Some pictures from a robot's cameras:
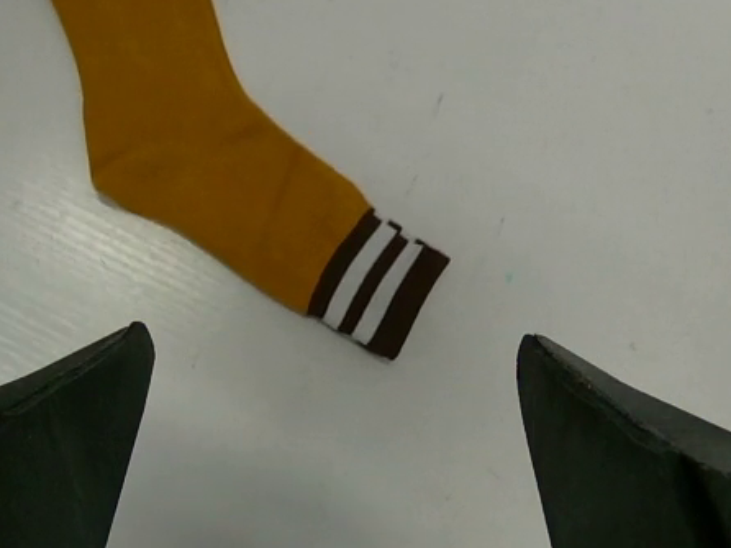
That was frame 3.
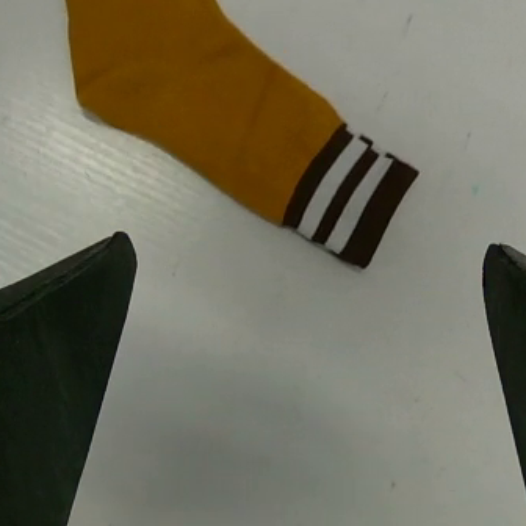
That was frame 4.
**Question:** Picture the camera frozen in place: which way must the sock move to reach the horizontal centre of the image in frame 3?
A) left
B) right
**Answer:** B) right

